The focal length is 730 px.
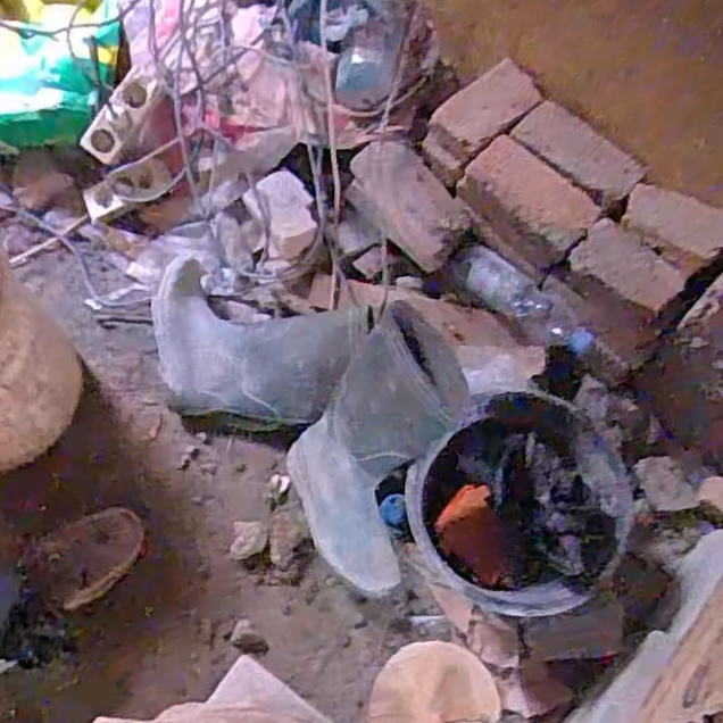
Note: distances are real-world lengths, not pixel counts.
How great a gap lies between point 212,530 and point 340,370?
0.31m

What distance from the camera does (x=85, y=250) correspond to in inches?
50.57

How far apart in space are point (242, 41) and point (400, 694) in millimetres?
975

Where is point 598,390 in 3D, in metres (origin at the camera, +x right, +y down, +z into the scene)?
(0.347, 0.042, 1.072)

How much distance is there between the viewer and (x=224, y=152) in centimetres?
115.4

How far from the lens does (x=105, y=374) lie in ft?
4.07

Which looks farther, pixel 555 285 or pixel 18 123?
pixel 18 123

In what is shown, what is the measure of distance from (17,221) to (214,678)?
83.9 cm

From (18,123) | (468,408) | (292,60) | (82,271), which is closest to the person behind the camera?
(468,408)

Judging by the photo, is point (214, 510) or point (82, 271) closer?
point (214, 510)

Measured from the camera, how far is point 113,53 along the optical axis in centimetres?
119.0

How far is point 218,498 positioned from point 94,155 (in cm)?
58.2

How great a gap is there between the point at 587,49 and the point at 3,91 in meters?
0.91

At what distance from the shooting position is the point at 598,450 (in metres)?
0.94

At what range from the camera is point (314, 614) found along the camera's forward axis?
3.457 ft

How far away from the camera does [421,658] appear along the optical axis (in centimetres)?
101.8

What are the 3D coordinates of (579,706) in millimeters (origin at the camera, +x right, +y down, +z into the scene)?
(283, 449, 954)

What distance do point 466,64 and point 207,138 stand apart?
1.357ft

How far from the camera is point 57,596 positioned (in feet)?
3.40

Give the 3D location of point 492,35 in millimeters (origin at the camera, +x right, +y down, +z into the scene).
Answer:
(193, -480, 1080)

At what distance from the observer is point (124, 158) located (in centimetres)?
117.7

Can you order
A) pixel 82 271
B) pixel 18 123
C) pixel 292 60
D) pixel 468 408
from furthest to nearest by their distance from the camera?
pixel 82 271 > pixel 18 123 > pixel 292 60 > pixel 468 408
